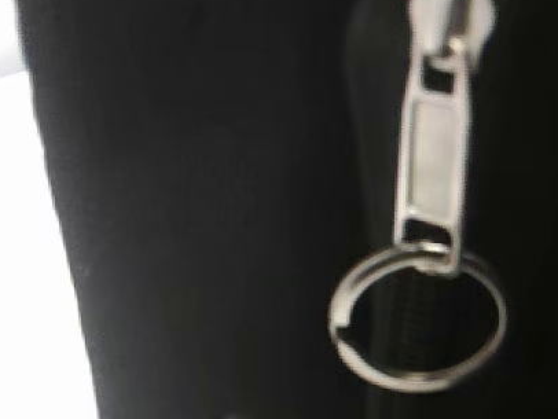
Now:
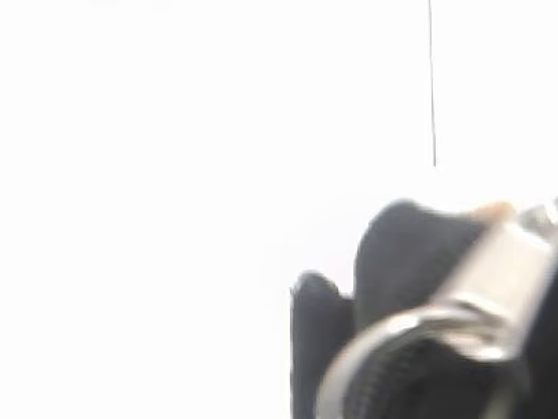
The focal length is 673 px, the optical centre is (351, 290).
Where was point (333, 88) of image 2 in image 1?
out of view
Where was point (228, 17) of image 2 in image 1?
out of view
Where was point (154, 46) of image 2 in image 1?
out of view
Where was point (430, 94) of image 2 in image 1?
out of view
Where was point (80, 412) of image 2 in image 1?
out of view
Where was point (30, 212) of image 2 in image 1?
out of view
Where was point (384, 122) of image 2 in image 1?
out of view
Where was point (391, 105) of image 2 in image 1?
out of view
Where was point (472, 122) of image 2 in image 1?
out of view
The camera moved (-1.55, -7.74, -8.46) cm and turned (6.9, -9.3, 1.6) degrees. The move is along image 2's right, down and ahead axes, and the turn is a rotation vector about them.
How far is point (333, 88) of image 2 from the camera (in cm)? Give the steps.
Same point in image 1: out of view, so can't triangulate
Depth ~ 49.5 cm
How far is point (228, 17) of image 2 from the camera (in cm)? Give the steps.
Same point in image 1: out of view, so can't triangulate
Depth ~ 42.9 cm
